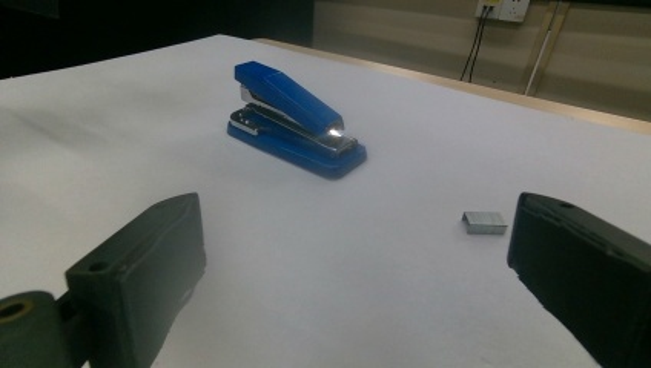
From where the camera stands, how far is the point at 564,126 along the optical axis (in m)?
0.34

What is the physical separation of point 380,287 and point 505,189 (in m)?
0.14

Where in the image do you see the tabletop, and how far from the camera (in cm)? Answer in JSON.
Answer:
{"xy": [346, 269], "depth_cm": 18.7}

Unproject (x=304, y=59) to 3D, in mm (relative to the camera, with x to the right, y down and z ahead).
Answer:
(-31, -192, 515)

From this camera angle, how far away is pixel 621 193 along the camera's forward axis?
24.5 centimetres

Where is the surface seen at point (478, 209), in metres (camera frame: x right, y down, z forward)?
(0.106, 0.018, 0.230)

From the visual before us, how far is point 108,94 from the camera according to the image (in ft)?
1.30

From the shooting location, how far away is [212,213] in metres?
0.22

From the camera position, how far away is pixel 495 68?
1.33m

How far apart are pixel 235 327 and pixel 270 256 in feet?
0.15

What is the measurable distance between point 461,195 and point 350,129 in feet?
0.42

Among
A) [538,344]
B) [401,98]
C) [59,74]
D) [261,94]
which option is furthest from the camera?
[59,74]

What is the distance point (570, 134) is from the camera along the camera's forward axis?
0.32 m

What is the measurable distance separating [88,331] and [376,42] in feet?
5.37

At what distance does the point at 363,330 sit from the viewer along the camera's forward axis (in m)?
0.16

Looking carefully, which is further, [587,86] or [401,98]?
[587,86]

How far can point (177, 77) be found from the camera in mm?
446

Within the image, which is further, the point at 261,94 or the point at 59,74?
the point at 59,74
